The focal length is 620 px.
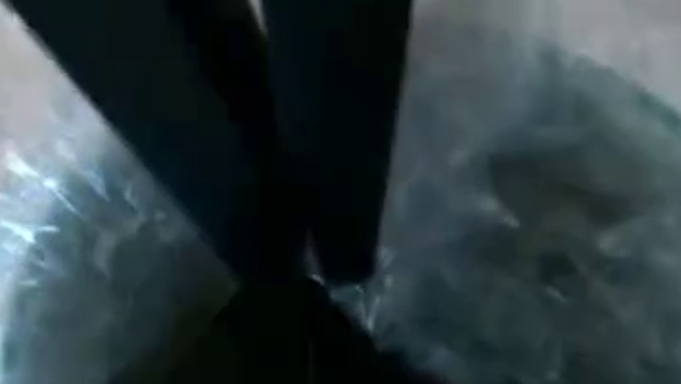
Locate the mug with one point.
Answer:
[587,229]

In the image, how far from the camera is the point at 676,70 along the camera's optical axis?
0.523ft

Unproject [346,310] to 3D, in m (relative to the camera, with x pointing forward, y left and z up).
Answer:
(0.082, 0.000, -0.015)

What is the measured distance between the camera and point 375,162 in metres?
0.062

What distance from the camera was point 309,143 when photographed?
0.058m

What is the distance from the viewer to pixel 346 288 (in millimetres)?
84

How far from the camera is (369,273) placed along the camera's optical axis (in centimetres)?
8.4

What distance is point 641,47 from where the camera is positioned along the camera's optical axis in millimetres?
158

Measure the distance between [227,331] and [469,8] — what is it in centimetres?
11.1

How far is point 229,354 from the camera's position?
0.210 feet

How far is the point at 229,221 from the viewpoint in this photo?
6.8 centimetres

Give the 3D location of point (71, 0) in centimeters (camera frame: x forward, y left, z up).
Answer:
(4.5, 2.0, 1.5)
